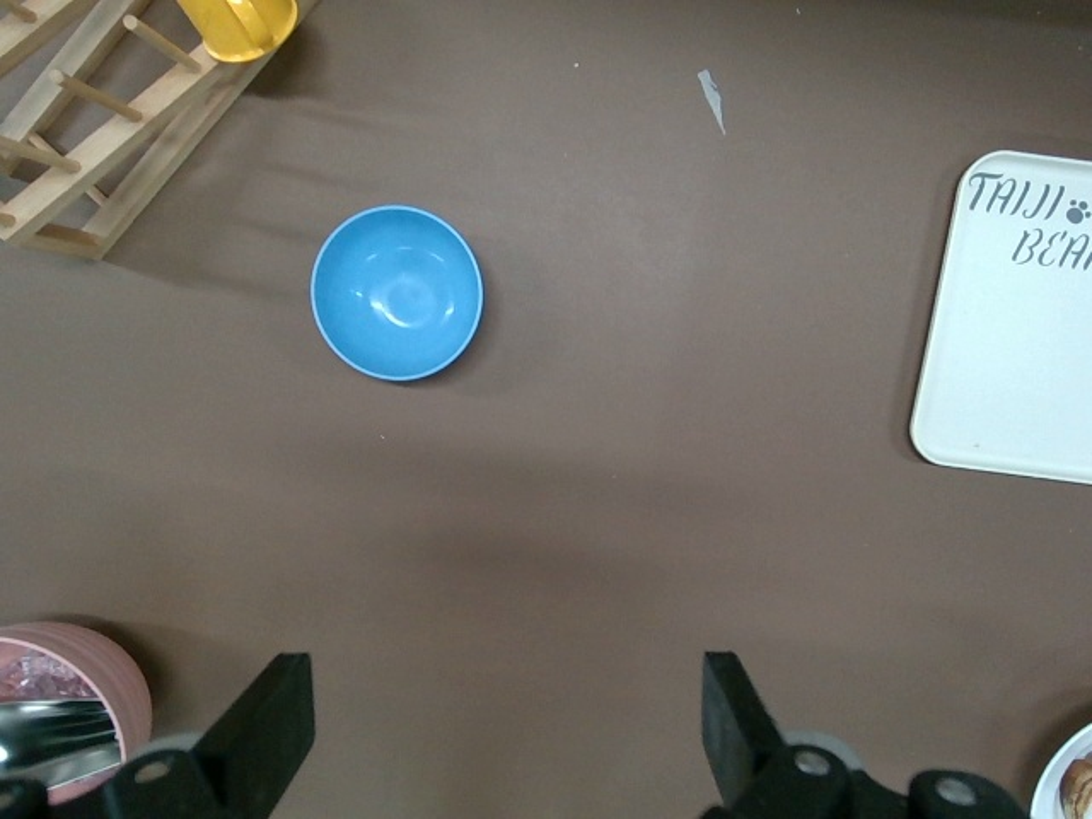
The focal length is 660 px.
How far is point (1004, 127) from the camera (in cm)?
54.3
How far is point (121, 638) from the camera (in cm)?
60.9
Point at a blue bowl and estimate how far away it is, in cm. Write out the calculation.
Pixel: (398, 292)
Opposite edges: (397, 205), (397, 381)
Size in pixels = 381 − 205 = 176 px
Actual size ≈ 13.8 cm
Depth = focal length × actual size ÷ size in pixels = 660 × 13.8 ÷ 176 = 51.8 cm
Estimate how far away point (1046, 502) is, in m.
0.58
